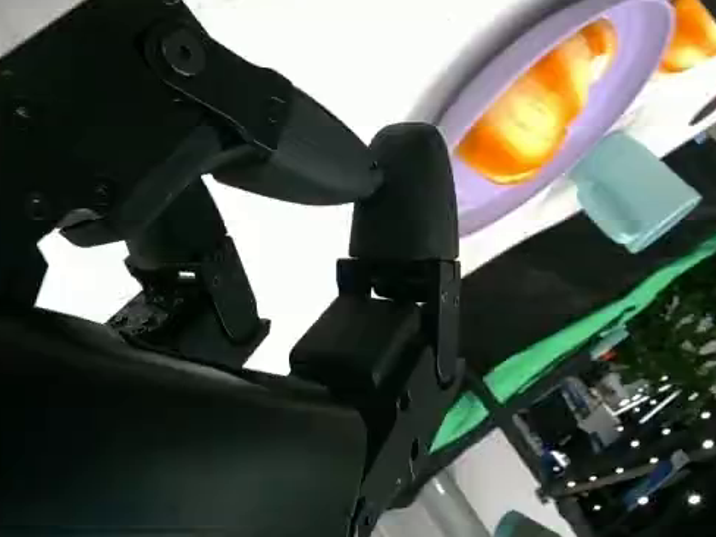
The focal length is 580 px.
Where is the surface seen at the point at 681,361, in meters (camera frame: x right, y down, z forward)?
(2.320, 0.671, 4.020)

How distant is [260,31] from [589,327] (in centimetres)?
96.9

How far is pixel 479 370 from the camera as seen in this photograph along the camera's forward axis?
2.925 feet

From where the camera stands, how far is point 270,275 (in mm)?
349

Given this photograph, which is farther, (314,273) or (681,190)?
(681,190)

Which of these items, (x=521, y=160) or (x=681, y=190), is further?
(x=681, y=190)

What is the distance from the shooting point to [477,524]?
1.731 m

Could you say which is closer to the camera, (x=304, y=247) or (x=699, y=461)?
(x=304, y=247)

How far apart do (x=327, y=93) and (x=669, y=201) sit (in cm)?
39.4

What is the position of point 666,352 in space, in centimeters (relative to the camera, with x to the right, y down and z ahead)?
(221.3, 60.7, 402.5)

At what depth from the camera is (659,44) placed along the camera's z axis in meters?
0.353

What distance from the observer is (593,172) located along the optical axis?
0.530 meters

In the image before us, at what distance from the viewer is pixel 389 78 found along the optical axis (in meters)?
0.259

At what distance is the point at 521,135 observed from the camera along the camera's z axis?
305 millimetres

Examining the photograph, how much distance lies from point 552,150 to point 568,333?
2.405 feet

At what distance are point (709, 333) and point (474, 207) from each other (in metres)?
4.220

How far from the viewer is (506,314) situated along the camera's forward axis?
3.089ft

